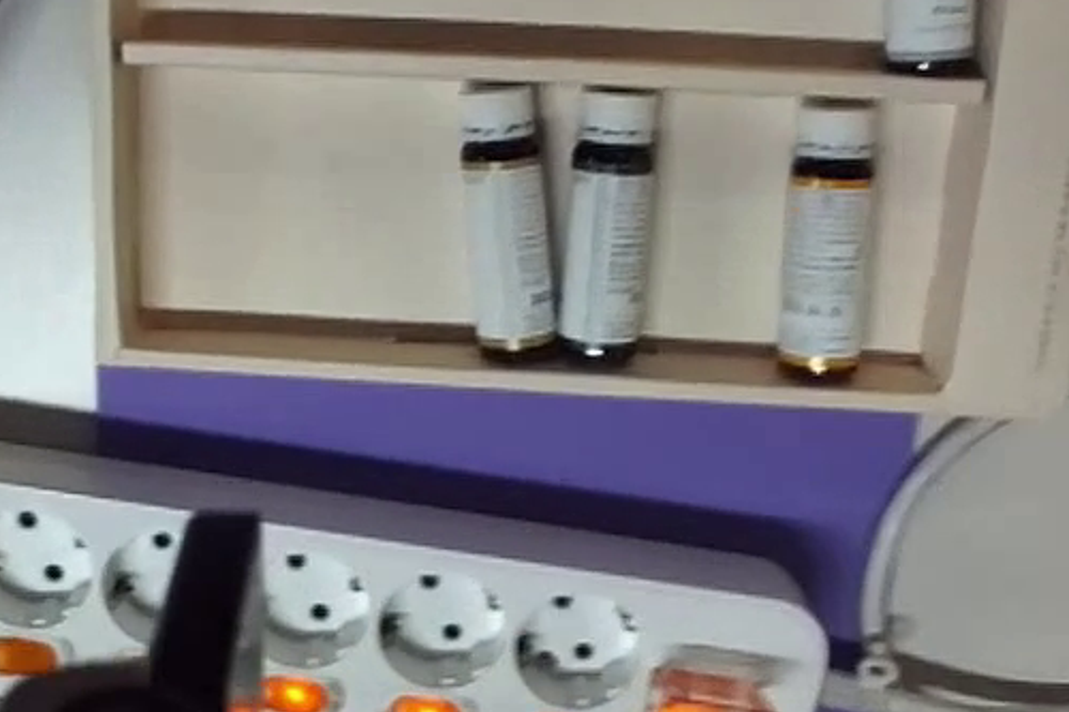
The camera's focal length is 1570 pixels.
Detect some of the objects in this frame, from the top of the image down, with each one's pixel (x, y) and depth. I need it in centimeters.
1. small white bottle: [501, 155], 44.8 cm
2. small white bottle: [608, 221], 45.3 cm
3. small white bottle: [822, 323], 46.1 cm

